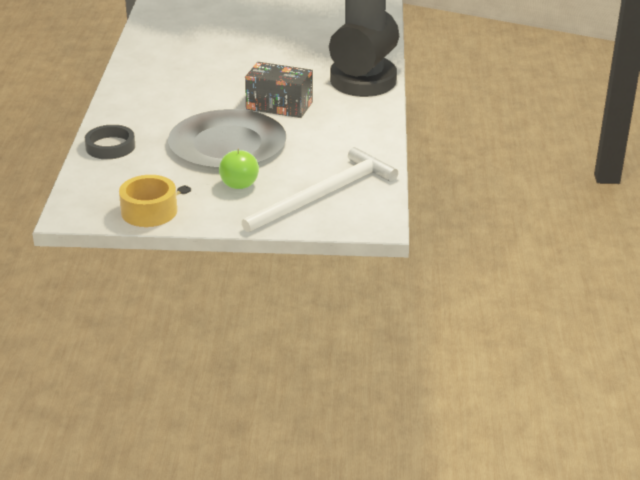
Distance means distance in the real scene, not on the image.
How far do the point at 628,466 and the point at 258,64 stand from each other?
1.30 m

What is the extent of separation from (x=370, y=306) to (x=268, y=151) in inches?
44.56

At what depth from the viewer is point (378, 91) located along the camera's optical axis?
2.49 m

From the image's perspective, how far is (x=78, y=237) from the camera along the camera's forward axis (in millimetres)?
2065

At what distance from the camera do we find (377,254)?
6.743 feet

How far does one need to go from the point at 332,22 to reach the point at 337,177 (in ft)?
2.46

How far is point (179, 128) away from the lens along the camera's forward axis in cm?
234.9

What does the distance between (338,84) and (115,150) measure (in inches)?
20.27

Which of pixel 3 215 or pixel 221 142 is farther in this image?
pixel 3 215

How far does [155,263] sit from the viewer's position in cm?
349.1

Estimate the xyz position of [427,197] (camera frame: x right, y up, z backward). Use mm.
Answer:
(345, 137, -3800)

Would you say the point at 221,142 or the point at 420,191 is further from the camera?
the point at 420,191

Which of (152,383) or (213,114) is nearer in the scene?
(213,114)

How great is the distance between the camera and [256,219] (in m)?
2.06

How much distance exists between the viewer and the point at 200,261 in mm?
3500

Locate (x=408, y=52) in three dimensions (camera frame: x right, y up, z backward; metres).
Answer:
(0.351, 0.744, -4.693)

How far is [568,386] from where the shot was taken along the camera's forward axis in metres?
3.05
